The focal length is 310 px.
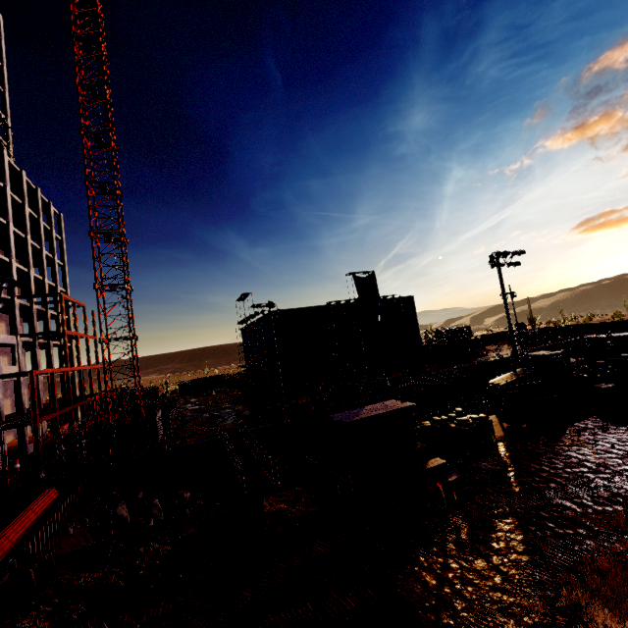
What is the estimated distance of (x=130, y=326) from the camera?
29250 mm

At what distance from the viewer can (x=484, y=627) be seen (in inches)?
281

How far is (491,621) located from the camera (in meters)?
7.27

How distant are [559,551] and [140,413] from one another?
98.6 ft

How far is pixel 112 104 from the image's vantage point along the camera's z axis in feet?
110

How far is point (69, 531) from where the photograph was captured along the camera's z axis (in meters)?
18.4

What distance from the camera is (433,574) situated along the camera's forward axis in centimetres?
889

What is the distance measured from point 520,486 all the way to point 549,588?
5310 mm

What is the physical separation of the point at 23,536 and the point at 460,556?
19059 millimetres

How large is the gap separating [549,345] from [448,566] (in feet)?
195

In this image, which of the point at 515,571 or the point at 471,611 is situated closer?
the point at 471,611

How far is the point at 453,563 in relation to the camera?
30.1 ft

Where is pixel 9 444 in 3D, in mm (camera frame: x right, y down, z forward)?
(-34143, 14570, 35188)

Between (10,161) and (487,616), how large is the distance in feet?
173

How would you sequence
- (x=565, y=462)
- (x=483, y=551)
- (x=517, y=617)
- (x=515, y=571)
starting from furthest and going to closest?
1. (x=565, y=462)
2. (x=483, y=551)
3. (x=515, y=571)
4. (x=517, y=617)

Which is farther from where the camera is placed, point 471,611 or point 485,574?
point 485,574

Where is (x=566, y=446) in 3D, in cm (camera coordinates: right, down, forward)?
(1244, 655, 1546)

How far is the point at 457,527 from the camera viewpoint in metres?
10.7

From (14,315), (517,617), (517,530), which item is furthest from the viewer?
(14,315)

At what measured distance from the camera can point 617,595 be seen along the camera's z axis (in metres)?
7.32

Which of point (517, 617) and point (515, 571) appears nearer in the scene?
point (517, 617)

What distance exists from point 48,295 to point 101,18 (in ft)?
100

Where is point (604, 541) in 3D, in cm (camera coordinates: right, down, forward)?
(849, 663, 916)
